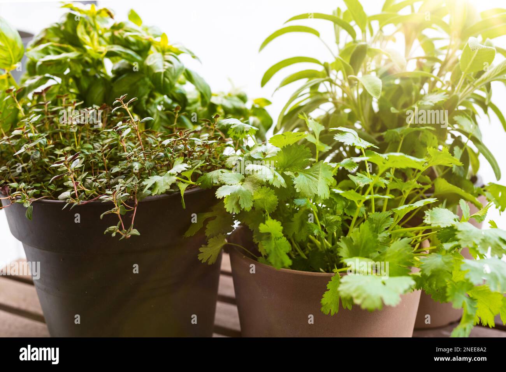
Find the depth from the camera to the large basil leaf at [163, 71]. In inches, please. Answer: Approximately 23.7 inches
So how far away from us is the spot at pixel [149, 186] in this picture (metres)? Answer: Approximately 0.480 metres
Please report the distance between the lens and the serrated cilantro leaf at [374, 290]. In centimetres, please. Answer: Approximately 38.4 centimetres
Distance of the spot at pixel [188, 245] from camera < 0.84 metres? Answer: Yes
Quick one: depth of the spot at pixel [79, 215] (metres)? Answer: Approximately 0.508 metres
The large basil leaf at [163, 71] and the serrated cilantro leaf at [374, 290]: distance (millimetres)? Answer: Approximately 340 millimetres
